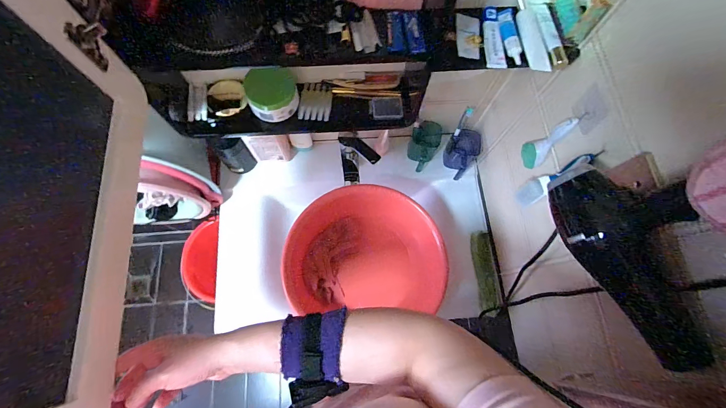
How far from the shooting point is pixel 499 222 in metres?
0.813

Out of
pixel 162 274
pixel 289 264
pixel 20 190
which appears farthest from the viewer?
pixel 162 274

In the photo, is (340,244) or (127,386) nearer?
(127,386)

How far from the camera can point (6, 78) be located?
1.000ft

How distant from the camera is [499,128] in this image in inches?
30.93

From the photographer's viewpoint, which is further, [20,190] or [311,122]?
[311,122]

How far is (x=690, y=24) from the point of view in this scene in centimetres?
35.2

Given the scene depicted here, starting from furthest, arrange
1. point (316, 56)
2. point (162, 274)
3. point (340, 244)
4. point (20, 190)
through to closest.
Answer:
point (162, 274) → point (340, 244) → point (316, 56) → point (20, 190)

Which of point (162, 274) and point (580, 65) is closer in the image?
point (580, 65)

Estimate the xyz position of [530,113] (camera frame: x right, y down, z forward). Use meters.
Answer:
(0.337, -0.182, 0.659)

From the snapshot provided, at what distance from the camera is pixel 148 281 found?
67.79 inches

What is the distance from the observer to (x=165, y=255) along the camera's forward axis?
5.830ft

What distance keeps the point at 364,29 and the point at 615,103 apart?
1.204 ft

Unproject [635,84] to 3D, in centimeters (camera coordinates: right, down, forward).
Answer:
(35.2, -15.5, 42.2)

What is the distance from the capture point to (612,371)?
484 mm

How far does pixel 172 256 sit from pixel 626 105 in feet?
6.561

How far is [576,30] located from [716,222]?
349 millimetres

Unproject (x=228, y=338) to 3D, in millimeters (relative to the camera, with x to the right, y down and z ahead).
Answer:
(-154, 154, 375)

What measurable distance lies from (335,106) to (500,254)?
0.551 metres

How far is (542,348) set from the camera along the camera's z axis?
671mm

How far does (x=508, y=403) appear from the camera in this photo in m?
0.254

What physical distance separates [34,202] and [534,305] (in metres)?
0.791

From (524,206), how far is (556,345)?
0.272 m
